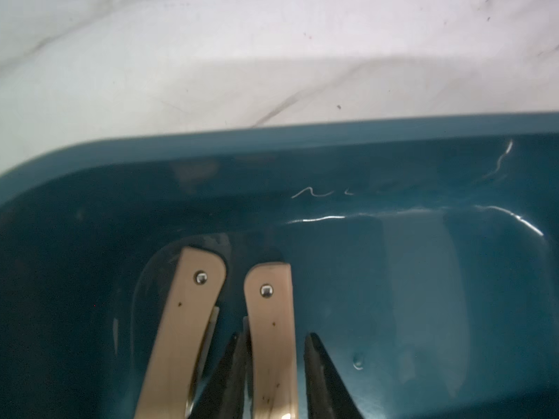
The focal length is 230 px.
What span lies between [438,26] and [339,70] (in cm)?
6.7

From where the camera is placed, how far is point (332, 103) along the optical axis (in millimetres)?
127

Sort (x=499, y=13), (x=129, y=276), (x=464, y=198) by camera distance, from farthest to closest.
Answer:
(x=499, y=13) > (x=464, y=198) > (x=129, y=276)

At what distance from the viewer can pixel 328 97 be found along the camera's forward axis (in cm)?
12.7

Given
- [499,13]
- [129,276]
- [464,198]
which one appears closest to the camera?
[129,276]

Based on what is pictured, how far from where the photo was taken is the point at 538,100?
144 millimetres

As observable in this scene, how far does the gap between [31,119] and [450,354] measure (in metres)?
0.228

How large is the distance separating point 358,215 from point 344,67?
76 mm

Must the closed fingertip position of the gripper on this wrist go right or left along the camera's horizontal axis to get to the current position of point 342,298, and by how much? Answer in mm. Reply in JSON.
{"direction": "right", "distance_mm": 34}

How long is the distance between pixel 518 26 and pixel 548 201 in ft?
0.351

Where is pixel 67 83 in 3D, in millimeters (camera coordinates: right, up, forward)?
(-102, 57, 110)

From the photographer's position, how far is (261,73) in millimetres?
123

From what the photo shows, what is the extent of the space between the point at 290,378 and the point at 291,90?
127 millimetres

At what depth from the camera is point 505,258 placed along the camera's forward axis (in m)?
0.127

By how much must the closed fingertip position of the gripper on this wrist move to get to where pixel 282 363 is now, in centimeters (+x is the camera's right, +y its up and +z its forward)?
(0.5, -0.9, 0.2)

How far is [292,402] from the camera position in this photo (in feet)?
0.312

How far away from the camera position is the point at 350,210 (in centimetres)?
11.3

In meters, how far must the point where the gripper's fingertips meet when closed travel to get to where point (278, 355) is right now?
0.007

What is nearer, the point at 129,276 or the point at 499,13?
the point at 129,276

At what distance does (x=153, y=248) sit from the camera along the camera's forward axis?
98mm

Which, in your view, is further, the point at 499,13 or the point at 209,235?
the point at 499,13

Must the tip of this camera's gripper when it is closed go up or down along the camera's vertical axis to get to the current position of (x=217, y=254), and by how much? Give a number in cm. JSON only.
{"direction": "up", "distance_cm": 3.2}

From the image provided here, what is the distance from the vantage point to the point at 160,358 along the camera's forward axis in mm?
91

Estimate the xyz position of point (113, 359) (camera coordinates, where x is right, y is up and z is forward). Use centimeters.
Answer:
(-6.7, -5.7, 9.2)

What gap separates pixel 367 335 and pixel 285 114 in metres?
0.110

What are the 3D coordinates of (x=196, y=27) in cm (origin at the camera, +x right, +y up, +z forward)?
(-4.3, 8.8, 12.1)
